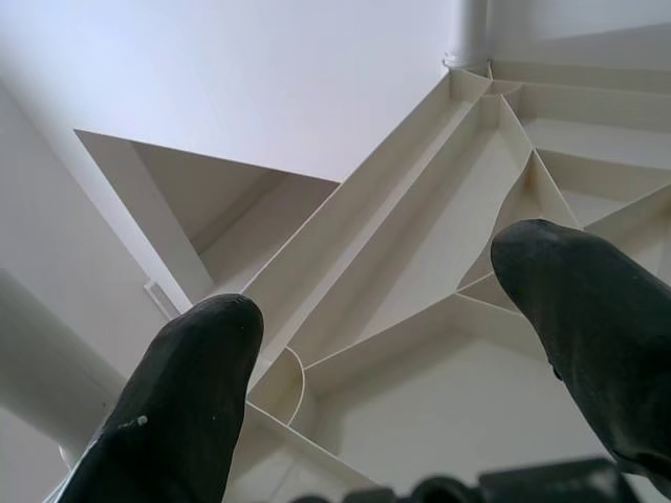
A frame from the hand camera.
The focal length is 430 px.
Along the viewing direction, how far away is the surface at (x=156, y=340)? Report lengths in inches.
Roughly 3.1 in
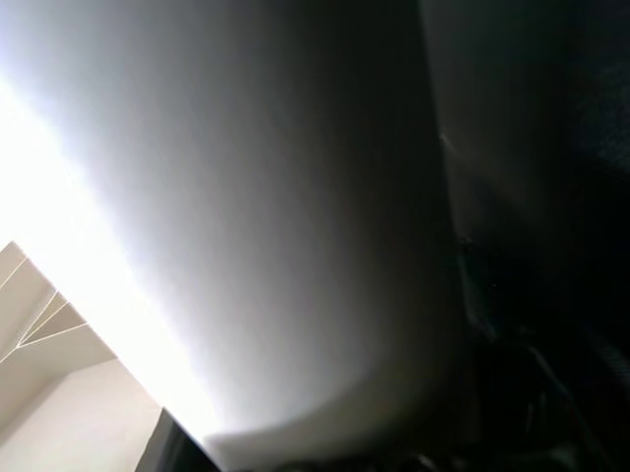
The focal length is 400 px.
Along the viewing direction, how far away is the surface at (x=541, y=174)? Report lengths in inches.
Roughly 3.0 in
